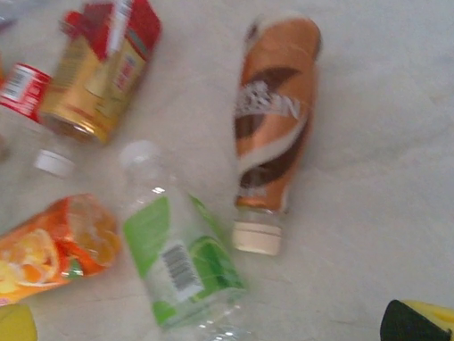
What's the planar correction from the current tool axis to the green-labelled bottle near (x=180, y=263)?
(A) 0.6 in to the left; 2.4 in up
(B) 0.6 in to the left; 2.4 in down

(B)

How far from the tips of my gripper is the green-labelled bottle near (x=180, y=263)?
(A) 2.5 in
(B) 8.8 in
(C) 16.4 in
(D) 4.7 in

(D)

